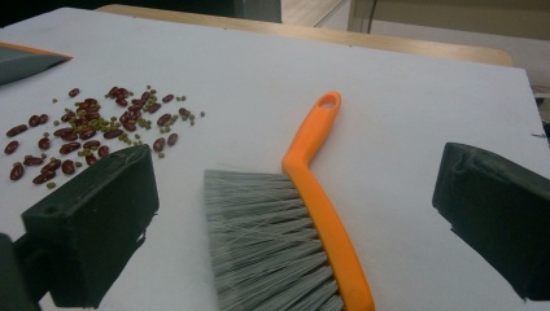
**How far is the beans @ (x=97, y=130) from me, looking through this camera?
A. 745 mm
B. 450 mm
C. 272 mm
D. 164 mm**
C.

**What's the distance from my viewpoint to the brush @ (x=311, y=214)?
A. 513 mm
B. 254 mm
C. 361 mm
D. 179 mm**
D.

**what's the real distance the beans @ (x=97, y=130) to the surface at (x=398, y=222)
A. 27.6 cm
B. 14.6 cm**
A.

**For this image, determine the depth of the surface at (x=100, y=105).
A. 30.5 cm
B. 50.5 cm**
A.

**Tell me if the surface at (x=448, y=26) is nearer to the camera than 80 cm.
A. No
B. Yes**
A.

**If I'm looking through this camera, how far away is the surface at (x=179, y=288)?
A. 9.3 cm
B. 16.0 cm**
B.

